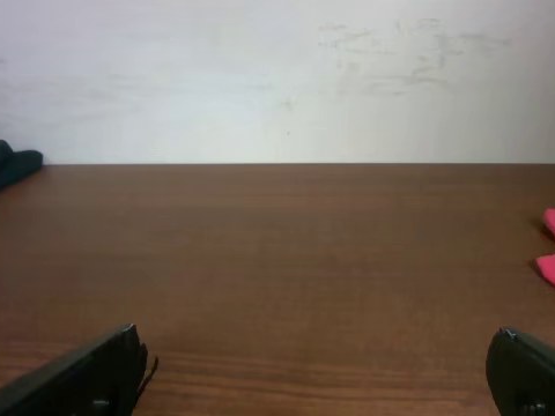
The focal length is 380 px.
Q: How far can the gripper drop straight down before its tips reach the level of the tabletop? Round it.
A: The tips are 17 cm up.
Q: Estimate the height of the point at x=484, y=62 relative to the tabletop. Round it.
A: It's 16 cm up.
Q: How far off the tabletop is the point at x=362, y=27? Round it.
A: It's 20 cm up.
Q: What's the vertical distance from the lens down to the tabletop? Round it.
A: The camera is at 25 cm.
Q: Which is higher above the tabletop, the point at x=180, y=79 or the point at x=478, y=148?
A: It's the point at x=180, y=79.
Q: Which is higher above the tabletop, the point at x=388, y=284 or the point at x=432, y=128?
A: The point at x=432, y=128 is higher.
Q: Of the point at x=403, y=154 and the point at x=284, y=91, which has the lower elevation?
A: It's the point at x=403, y=154.
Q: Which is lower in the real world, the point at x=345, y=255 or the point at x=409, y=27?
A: It's the point at x=345, y=255.
